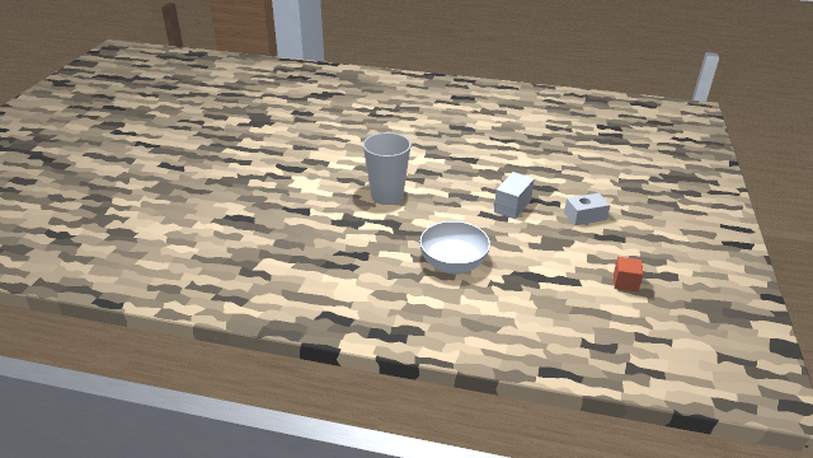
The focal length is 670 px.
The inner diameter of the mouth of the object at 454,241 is 108 millimeters.
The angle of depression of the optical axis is 36°.
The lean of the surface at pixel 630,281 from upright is 0°.
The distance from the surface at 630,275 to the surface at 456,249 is 273 millimeters.
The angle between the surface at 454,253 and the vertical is 90°.
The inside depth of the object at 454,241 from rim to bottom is 29 millimeters.
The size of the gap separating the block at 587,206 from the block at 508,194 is 65 millimeters.
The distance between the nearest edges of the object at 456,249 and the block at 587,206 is 178 millimeters.
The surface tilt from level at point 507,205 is 90°.
